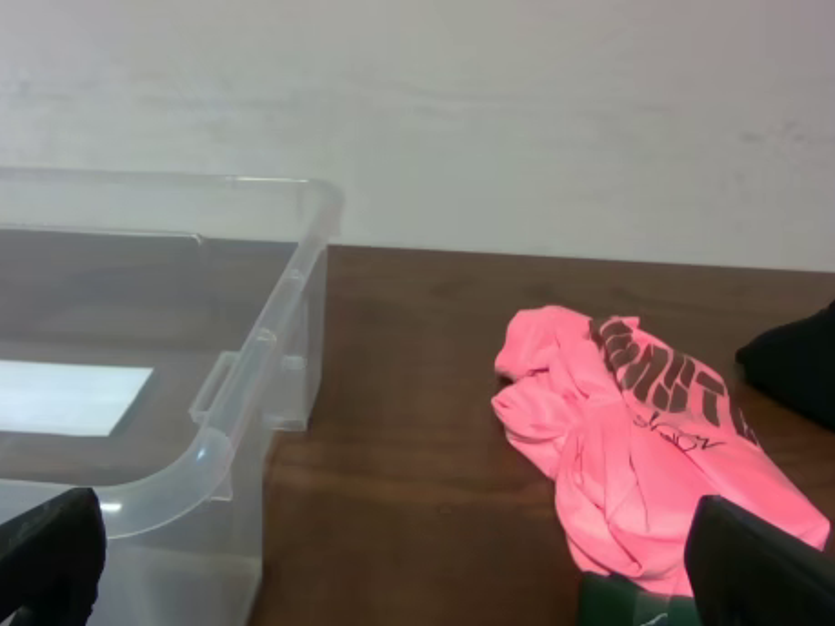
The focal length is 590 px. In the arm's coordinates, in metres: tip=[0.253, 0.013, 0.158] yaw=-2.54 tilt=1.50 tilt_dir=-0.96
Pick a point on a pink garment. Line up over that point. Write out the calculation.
Pink garment: pixel (615, 410)
Where the gripper would land: below the image
Error right in the image ≈ 0.118 m
Error up in the image ≈ 0.200 m
Image right, in the arm's axes = (cos(yaw), sin(yaw)) = (cos(-2.54), sin(-2.54)) = (-0.824, -0.566)
Image up, in the arm's axes = (-sin(yaw), cos(yaw)) = (0.566, -0.824)
Move = error right * image right + error up * image up = 0.118 * (-0.824, -0.566) + 0.200 * (0.566, -0.824) = (0.016, -0.232) m
New position = tip + move = (0.253, 0.013) + (0.016, -0.232) = (0.269, -0.219) m
Distance to move = sqrt(0.016^2 + (-0.232)^2) = 0.233 m
Lined up before moving (within 0.02 m)? 0.233 >= 0.02, so no
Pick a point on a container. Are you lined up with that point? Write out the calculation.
Container: pixel (75, 308)
Where the gripper would land: below the image
Error right in the image ≈ -0.234 m
Error up in the image ≈ 0.305 m
Image right, in the arm's axes = (cos(yaw), sin(yaw)) = (cos(-2.54), sin(-2.54)) = (-0.824, -0.566)
Image up, in the arm's axes = (-sin(yaw), cos(yaw)) = (0.566, -0.824)
Move = error right * image right + error up * image up = -0.234 * (-0.824, -0.566) + 0.305 * (0.566, -0.824) = (0.365, -0.119) m
New position = tip + move = (0.253, 0.013) + (0.365, -0.119) = (0.618, -0.106) m
Distance to move = sqrt(0.365^2 + (-0.119)^2) = 0.384 m
Lined up (within 0.02 m)? 0.384 >= 0.02, so no
